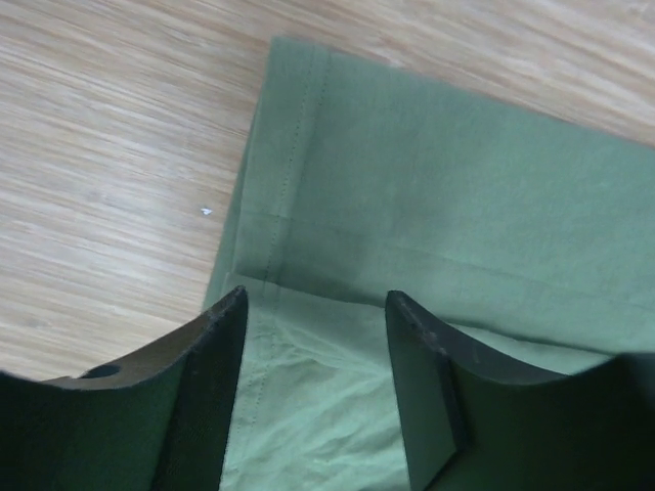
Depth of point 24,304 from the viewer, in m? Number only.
0.181
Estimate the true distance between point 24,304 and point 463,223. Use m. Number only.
0.203
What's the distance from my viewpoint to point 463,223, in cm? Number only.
17.9
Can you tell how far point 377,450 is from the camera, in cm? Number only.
21.5
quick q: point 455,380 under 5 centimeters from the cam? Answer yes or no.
no
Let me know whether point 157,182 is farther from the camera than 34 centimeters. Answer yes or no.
no
